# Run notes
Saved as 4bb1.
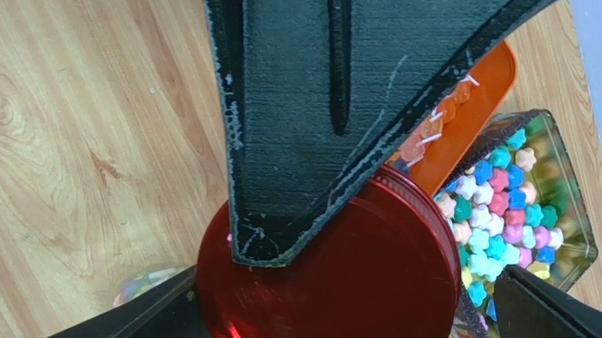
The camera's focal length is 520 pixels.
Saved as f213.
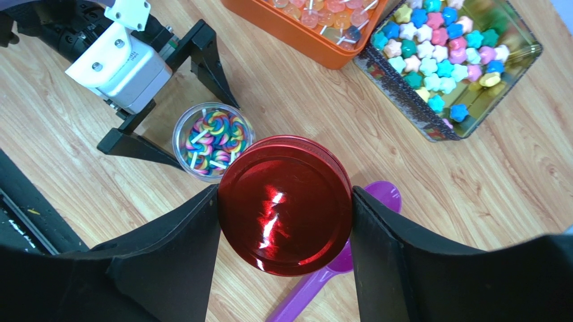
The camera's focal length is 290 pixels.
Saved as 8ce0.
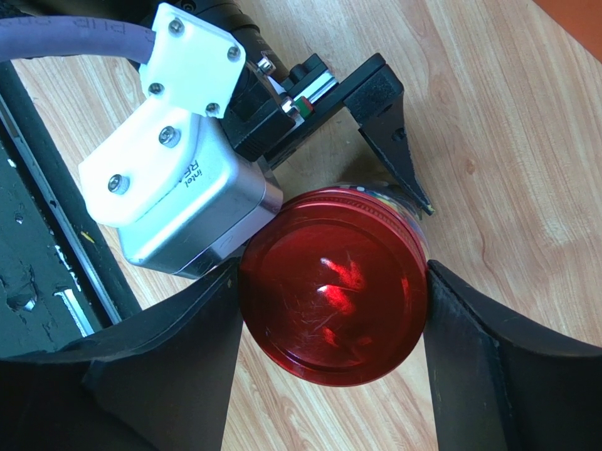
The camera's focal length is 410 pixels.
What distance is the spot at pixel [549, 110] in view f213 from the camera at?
42.5 centimetres
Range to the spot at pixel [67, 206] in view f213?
32.8 centimetres
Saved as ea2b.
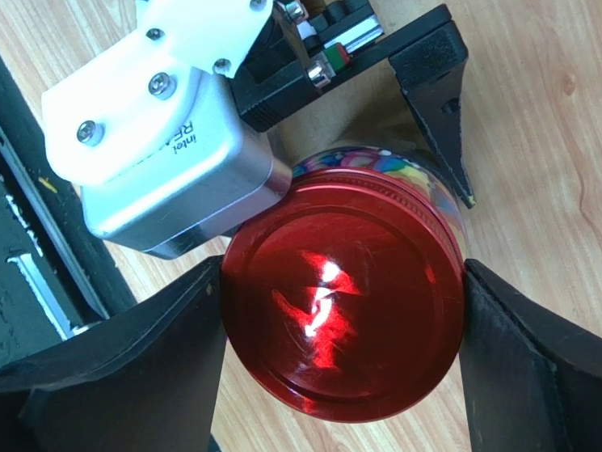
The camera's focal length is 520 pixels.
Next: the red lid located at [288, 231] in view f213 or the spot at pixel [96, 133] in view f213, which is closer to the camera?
the red lid located at [288, 231] in view f213
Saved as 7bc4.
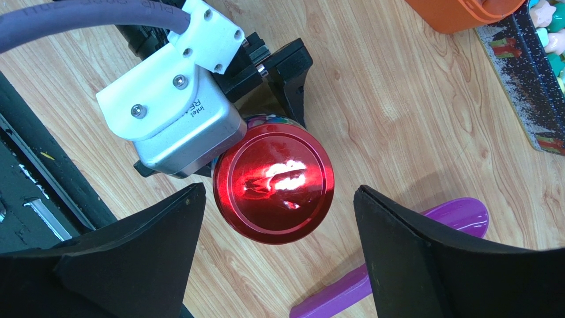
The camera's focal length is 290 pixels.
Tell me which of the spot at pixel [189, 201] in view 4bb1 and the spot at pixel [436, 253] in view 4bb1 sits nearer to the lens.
the spot at pixel [436, 253] in view 4bb1
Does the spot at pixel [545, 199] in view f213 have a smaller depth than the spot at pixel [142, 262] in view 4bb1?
no
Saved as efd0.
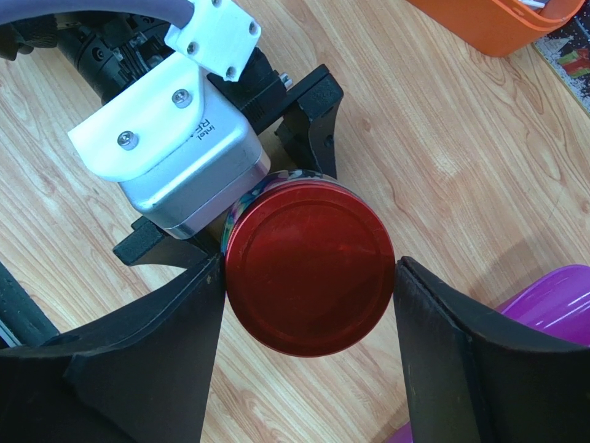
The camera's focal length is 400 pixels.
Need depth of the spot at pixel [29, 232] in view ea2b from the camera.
32.0 centimetres
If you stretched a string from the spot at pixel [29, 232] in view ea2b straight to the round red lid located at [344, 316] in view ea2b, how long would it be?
25.6 centimetres
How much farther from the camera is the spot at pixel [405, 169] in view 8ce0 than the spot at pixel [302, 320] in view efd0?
6.4 centimetres
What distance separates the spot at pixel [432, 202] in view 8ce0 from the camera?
25.1 centimetres
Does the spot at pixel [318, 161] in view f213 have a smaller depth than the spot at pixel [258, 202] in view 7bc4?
yes
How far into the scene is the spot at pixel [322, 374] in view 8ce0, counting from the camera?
13.1 centimetres
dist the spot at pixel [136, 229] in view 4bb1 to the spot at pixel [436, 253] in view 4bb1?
28.2 centimetres
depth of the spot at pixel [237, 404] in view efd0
29.5 centimetres
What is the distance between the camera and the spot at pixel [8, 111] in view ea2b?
32.0 centimetres
